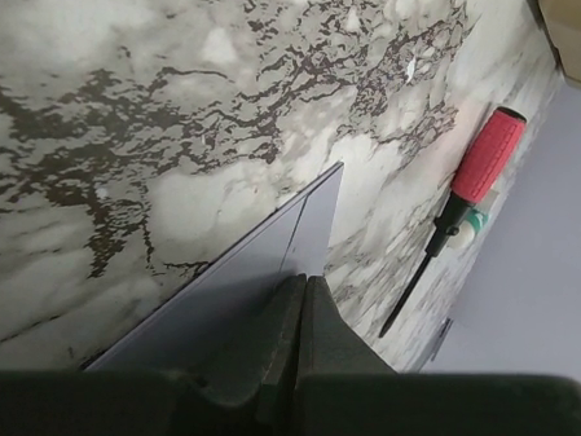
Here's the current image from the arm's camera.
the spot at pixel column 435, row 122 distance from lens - 8.0 in
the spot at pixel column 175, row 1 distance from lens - 2.7 in
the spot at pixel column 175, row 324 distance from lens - 4.2 in
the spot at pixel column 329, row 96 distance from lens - 4.6 in
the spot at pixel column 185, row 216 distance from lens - 3.6 in
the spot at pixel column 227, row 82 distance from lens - 3.3 in
